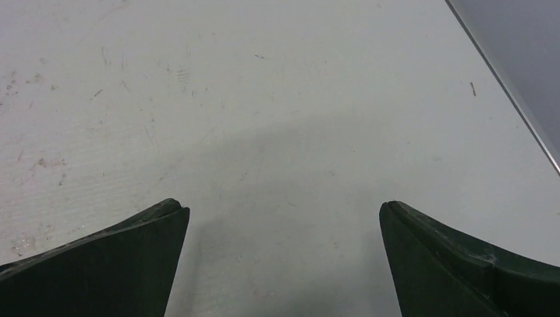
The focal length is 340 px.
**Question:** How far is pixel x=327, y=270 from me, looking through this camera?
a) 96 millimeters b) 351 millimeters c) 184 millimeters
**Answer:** c)

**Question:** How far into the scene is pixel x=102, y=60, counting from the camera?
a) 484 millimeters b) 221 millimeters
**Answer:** b)

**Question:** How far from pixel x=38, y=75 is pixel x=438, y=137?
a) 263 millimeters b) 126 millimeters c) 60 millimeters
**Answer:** a)

